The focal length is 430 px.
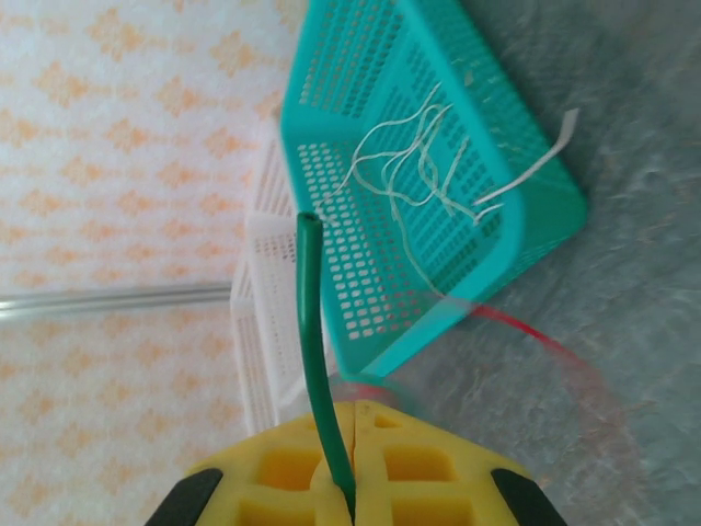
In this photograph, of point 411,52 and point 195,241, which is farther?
point 195,241

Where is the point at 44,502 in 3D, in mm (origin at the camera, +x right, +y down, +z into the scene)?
(-498, 390, 682)

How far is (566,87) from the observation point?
11.19 inches

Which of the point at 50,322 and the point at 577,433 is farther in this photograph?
the point at 50,322

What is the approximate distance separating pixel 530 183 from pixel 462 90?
6.2 cm

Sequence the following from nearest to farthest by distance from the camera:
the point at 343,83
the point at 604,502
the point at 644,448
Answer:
the point at 644,448, the point at 604,502, the point at 343,83

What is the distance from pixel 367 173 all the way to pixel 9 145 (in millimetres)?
452

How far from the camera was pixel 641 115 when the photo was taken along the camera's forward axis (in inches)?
9.54

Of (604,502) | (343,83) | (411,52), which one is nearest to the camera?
(604,502)

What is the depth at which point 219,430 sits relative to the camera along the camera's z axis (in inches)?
32.44

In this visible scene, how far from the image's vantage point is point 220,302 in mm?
964

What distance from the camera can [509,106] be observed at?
28.1cm

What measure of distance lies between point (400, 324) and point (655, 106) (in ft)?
0.870

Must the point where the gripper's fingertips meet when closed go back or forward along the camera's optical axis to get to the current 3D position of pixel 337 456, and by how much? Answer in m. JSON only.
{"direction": "back", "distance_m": 0.027}

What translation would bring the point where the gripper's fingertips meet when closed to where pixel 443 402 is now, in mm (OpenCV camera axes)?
(88, 108, 335)

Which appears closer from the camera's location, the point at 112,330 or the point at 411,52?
the point at 411,52

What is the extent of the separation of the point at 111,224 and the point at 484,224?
2.032 ft

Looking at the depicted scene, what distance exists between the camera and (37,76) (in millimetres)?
471

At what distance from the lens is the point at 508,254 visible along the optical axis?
201mm

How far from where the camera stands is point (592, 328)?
0.278m

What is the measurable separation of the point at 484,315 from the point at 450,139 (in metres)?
0.160

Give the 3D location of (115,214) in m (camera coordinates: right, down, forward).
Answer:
(-0.387, -0.073, 0.687)

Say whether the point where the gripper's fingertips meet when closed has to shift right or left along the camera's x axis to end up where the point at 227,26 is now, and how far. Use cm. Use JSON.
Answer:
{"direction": "left", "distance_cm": 14.5}

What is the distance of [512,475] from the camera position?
62mm

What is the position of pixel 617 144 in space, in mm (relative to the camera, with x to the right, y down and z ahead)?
(158, -69, 255)

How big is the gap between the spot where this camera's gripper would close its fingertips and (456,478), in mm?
34

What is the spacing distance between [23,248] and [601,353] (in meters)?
0.826
